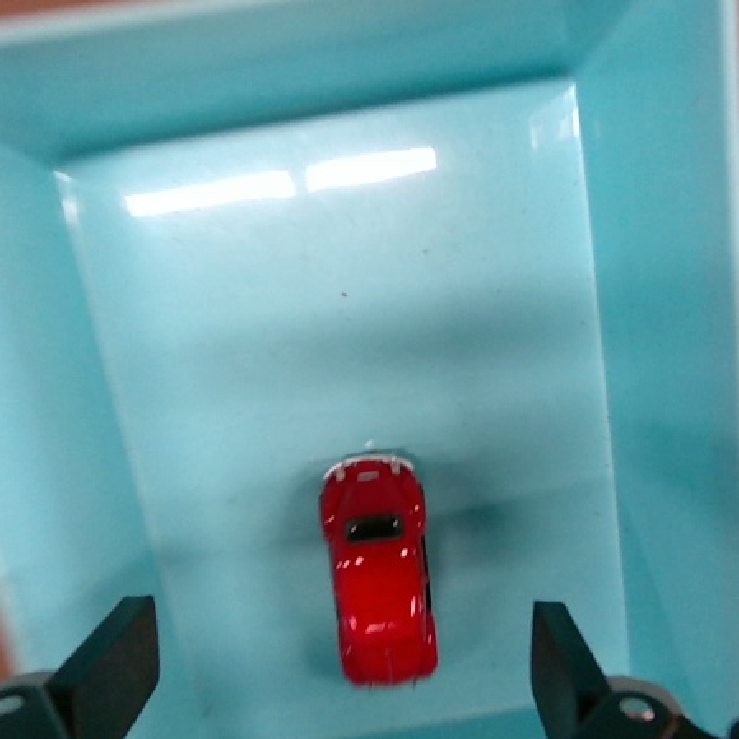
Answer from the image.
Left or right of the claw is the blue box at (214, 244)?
Left, as far as I can tell.

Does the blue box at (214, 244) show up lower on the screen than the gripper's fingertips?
No.

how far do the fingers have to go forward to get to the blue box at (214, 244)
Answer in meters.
The blue box at (214, 244) is 0.119m ahead.

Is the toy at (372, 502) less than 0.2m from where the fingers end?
yes

